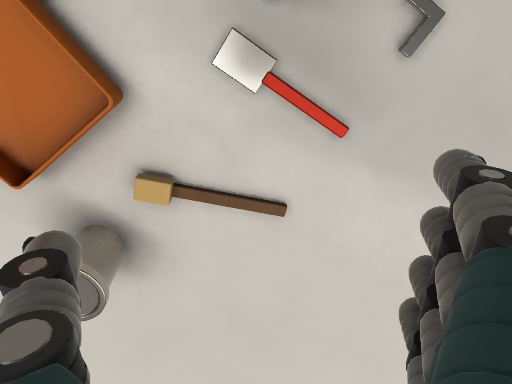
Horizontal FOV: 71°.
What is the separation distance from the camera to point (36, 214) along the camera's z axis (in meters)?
0.36

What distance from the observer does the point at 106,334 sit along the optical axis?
0.44 meters

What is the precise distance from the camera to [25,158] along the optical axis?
33.1 centimetres

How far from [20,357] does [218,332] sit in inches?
14.94

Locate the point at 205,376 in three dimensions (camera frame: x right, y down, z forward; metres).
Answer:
(-0.067, 0.245, 0.474)

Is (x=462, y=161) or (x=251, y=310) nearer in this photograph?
(x=462, y=161)

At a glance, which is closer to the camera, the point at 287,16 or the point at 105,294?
the point at 287,16

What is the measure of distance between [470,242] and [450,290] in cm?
2.1

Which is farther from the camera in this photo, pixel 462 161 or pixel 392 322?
pixel 392 322

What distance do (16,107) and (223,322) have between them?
311mm

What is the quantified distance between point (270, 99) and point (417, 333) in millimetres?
227

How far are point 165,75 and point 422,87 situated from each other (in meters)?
0.22

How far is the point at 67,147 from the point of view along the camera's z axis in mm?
302

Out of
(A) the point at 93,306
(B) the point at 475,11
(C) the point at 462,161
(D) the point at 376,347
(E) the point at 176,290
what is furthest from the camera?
(D) the point at 376,347

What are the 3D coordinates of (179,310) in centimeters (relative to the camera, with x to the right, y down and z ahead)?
(-9.0, 14.0, 42.2)

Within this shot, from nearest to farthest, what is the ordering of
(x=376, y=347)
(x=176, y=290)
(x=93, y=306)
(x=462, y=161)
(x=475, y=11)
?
(x=462, y=161) → (x=475, y=11) → (x=93, y=306) → (x=176, y=290) → (x=376, y=347)

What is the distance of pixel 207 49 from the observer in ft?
0.96

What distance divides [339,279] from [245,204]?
0.15 m

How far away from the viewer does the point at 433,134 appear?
32.8 centimetres

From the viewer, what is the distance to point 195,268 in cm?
39.4

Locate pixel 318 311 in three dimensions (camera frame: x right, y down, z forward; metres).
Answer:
(0.074, 0.142, 0.425)

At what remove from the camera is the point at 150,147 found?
33.2 cm

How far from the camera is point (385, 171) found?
0.34 metres
